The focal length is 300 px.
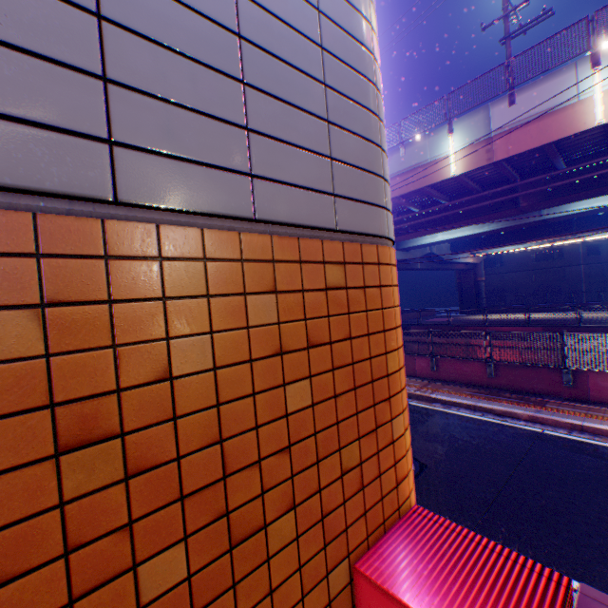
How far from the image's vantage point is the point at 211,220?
1.67 m

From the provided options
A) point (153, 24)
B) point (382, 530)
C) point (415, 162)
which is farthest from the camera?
point (415, 162)

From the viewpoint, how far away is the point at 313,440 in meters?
2.06

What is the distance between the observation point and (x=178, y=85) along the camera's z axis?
1562mm

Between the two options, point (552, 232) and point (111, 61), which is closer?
point (111, 61)

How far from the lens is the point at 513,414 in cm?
958

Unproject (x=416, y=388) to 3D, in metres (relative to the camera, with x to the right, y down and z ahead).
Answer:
(4.70, 3.51, 12.69)

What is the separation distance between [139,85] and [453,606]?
339cm

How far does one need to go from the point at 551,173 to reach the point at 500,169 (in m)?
2.54

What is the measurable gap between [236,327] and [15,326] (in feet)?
2.97

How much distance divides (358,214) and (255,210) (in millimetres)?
1007

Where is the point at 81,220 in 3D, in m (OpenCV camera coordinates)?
(-0.93, -0.35, 1.27)

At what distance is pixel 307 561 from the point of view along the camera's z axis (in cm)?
197

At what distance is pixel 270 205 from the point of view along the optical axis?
1.91 m

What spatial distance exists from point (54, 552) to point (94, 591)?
25 centimetres

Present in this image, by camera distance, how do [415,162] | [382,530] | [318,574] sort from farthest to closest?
1. [415,162]
2. [382,530]
3. [318,574]

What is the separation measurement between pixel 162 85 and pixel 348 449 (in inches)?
99.6

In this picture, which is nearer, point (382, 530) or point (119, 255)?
point (119, 255)

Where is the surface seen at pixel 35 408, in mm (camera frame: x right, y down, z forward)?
(-1014, 397, 1148)

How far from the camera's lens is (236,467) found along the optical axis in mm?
1674

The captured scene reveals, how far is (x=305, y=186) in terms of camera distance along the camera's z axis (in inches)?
83.3

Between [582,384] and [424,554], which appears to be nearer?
[424,554]

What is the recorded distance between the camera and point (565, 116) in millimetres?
11367
